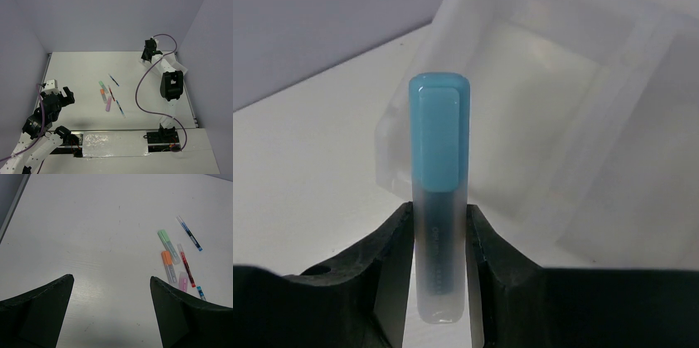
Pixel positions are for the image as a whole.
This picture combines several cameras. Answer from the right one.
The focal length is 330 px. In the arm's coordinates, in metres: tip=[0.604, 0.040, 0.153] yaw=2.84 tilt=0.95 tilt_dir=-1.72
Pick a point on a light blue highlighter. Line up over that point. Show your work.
Light blue highlighter: at (440, 189)
Where the gripper would land: (440, 212)
Gap right in the image ~ 0.006 m
Gap up in the image ~ 0.010 m
Image right, in the arm's axes = (cos(yaw), sin(yaw)) = (cos(2.84), sin(2.84)) = (-0.955, 0.297)
Image up, in the arm's axes = (-sin(yaw), cos(yaw)) = (-0.297, -0.955)
Move = gap right * image right + gap up * image up = 0.006 * (-0.955, 0.297) + 0.010 * (-0.297, -0.955) = (-0.009, -0.008) m
Target = tip + move = (0.604, 0.040) + (-0.009, -0.008) = (0.595, 0.032) m
Length of the move = sqrt((-0.009)**2 + (-0.008)**2) = 0.012 m
Lined up before moving (within 0.02 m)? 0.012 < 0.02, so yes
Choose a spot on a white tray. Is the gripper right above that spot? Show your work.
White tray: at (546, 97)
Where the gripper would land: (440, 212)
Gap right in the image ~ 0.055 m
Gap up in the image ~ 0.084 m
Image right, in the arm's axes = (cos(yaw), sin(yaw)) = (cos(2.84), sin(2.84)) = (-0.955, 0.297)
Image up, in the arm's axes = (-sin(yaw), cos(yaw)) = (-0.297, -0.955)
Move = gap right * image right + gap up * image up = 0.055 * (-0.955, 0.297) + 0.084 * (-0.297, -0.955) = (-0.077, -0.064) m
Target = tip + move = (0.604, 0.040) + (-0.077, -0.064) = (0.527, -0.024) m
Length of the move = sqrt((-0.077)**2 + (-0.064)**2) = 0.100 m
Lined up (within 0.02 m)? 0.100 >= 0.02, so no
